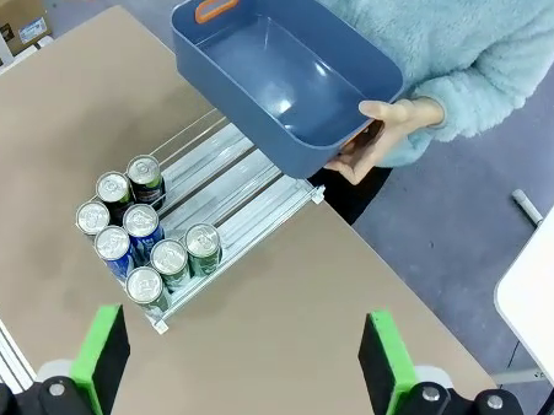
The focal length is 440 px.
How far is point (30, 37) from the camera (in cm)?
194.4
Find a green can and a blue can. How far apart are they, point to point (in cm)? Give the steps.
Green can: at (202, 240), depth ≈ 61.9 cm
Blue can: at (141, 220), depth ≈ 62.6 cm
Difference in the image plane ≈ 9.2 cm
Depth difference = 62.6 - 61.9 = 0.7 cm
Total distance = sqrt(difference in the image plane^2 + depth difference^2) = sqrt(9.2^2 + 0.7^2) = 9.2 cm
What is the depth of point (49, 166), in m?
0.810
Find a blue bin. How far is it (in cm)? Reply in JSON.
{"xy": [285, 68], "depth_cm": 64.1}
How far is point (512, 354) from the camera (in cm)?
157.1
